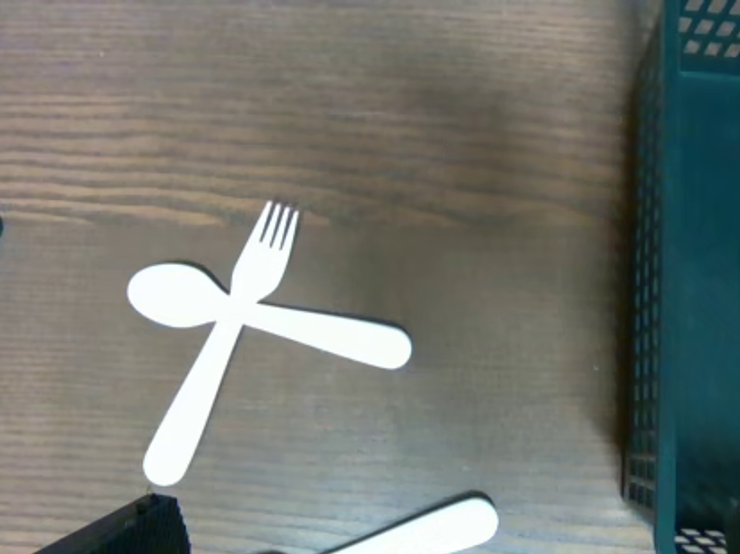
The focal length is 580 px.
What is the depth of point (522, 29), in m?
0.360
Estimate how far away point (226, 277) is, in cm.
32.5
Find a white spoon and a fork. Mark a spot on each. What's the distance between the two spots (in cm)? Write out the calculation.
White spoon: pixel (179, 297), depth ≈ 32.1 cm
Fork: pixel (258, 274), depth ≈ 32.5 cm
Gap in the image plane ≈ 4.5 cm
Depth gap = 32.5 − 32.1 = 0.4 cm
Distance = √(gap in the image plane² + depth gap²) = √(4.5² + 0.4²) = 4.5 cm
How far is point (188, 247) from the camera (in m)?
0.327
